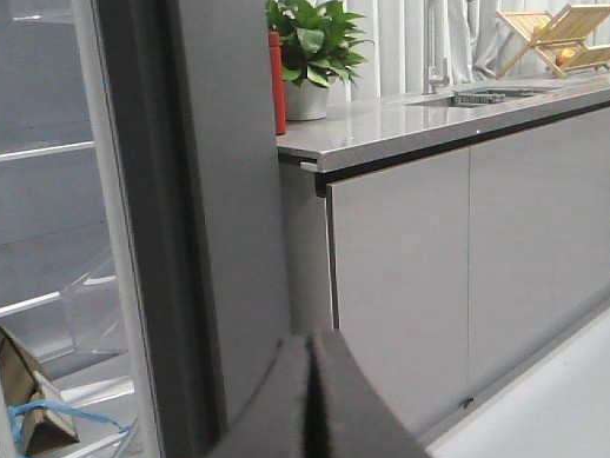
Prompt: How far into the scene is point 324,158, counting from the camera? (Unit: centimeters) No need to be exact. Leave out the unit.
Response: 114

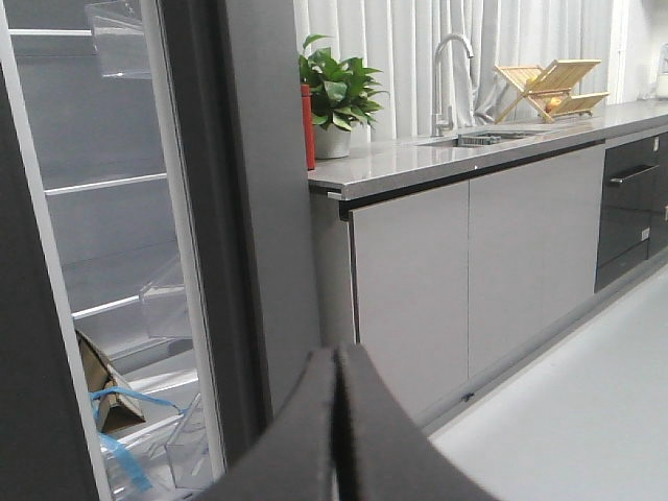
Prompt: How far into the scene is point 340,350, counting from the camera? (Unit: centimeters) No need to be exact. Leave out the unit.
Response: 11

